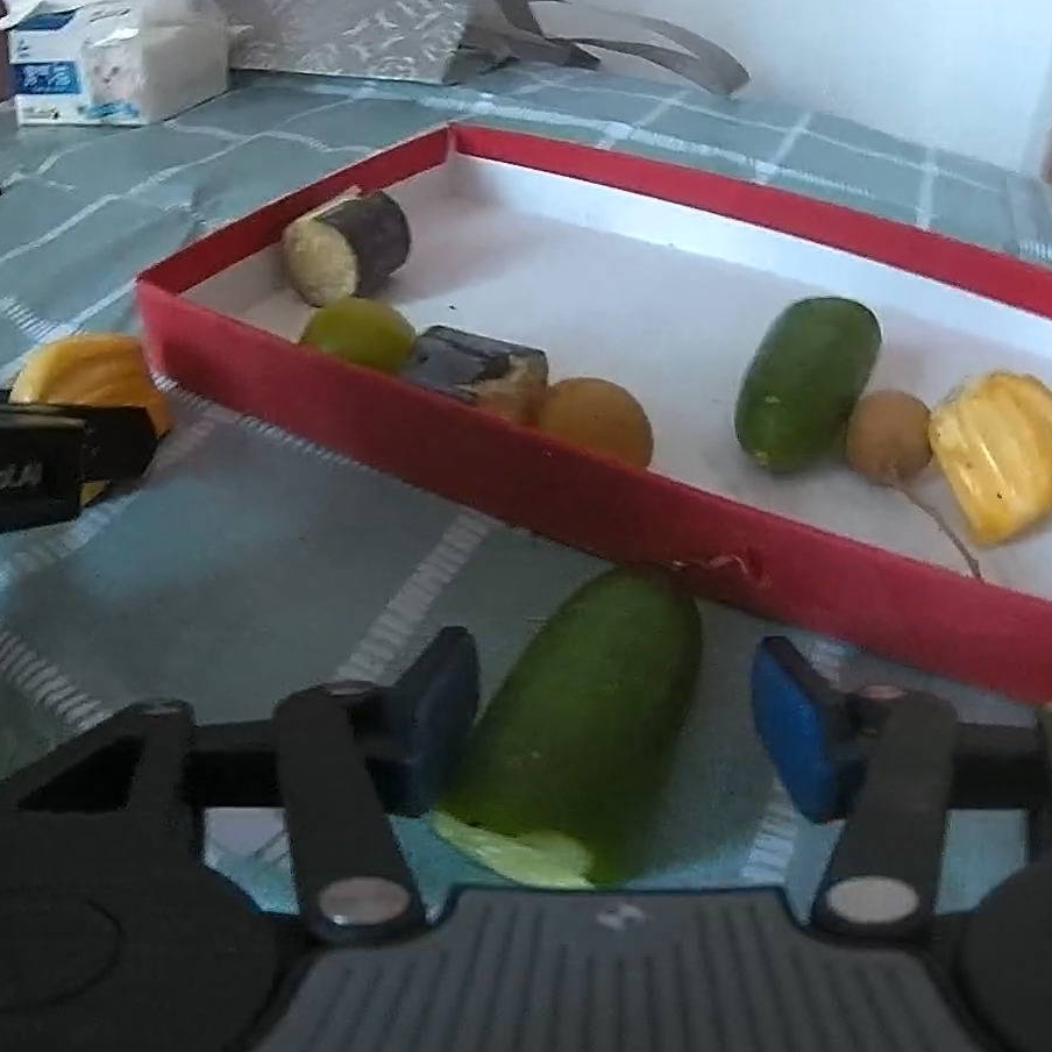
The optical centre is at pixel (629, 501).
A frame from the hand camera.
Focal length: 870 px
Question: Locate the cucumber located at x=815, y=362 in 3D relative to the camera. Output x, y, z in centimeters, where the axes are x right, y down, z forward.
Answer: 5.6, -2.1, 23.7

